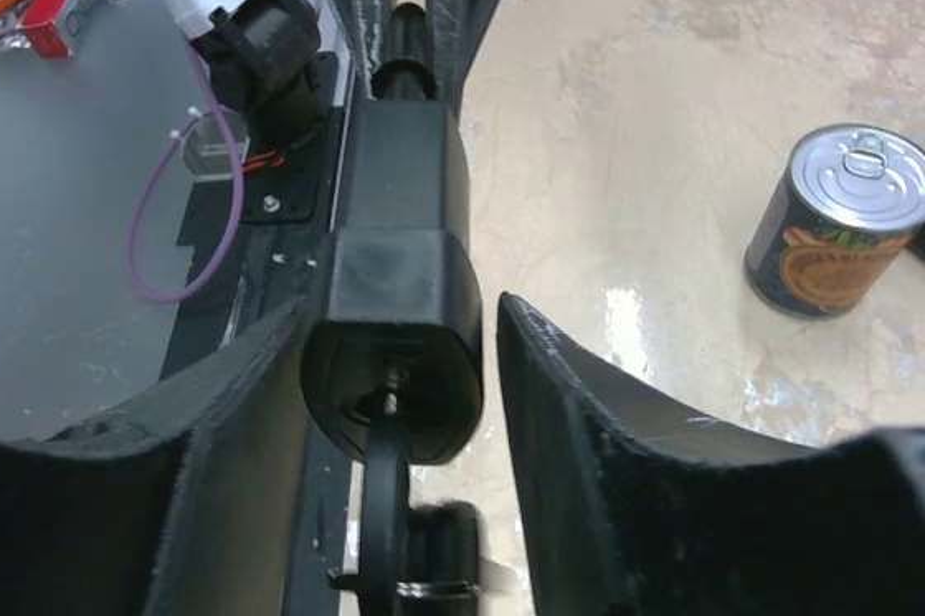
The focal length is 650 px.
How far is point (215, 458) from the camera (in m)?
0.076
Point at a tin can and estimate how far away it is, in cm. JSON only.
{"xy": [846, 207], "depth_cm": 34.1}
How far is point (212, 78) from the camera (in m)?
0.492
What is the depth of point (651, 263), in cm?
46.1
